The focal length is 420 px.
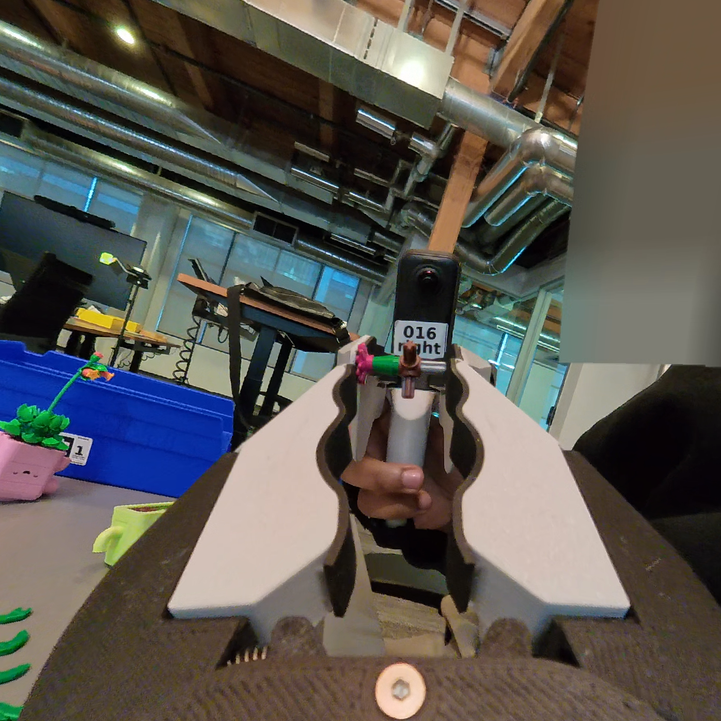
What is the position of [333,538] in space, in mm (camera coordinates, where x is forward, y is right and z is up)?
(71, -4, -32)

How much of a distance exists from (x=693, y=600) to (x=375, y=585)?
0.452 meters

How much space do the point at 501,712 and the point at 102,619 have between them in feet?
0.189

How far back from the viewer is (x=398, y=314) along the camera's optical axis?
0.308 meters

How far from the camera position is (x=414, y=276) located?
29.9 cm

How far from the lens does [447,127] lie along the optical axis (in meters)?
2.997

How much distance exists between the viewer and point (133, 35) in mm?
4196

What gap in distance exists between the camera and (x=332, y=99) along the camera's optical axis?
3.875m

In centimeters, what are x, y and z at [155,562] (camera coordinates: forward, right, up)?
(7.0, -3.3, -3.4)

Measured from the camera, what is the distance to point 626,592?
2.22 inches

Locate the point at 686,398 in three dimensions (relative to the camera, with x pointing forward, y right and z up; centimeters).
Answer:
(25.0, 21.8, -2.6)

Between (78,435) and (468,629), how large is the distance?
43.8 cm

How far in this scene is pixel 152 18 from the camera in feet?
13.078

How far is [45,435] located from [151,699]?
1.369 feet

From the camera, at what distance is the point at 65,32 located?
15.302 ft

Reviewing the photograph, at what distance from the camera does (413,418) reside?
0.834 feet
